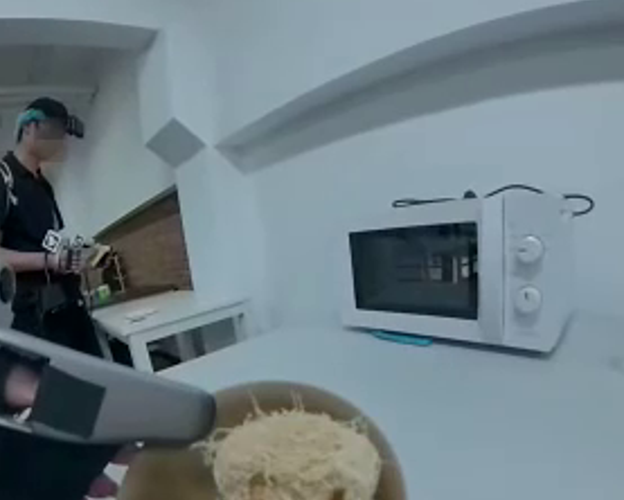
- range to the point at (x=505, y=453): 26.1 centimeters
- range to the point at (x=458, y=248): 55.0 centimeters
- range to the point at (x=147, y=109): 172.9 centimeters
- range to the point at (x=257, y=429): 9.5 centimeters
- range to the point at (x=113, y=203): 294.0 centimeters
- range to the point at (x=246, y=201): 173.5 centimeters
